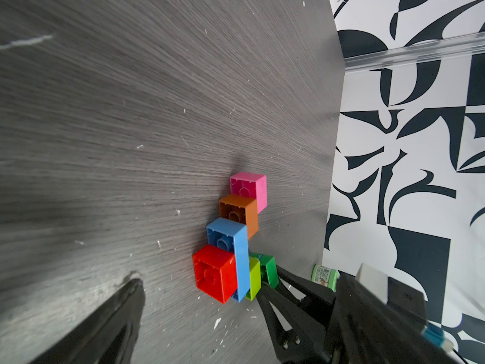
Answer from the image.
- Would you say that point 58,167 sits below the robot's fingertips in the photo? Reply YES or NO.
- NO
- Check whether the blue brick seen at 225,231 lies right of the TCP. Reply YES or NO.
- NO
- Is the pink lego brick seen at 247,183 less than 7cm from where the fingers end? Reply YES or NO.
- NO
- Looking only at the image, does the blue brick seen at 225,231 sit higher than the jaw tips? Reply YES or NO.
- YES
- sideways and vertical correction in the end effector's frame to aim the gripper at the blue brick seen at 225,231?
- left: 1.0cm, down: 2.7cm
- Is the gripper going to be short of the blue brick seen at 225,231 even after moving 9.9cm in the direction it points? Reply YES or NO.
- NO
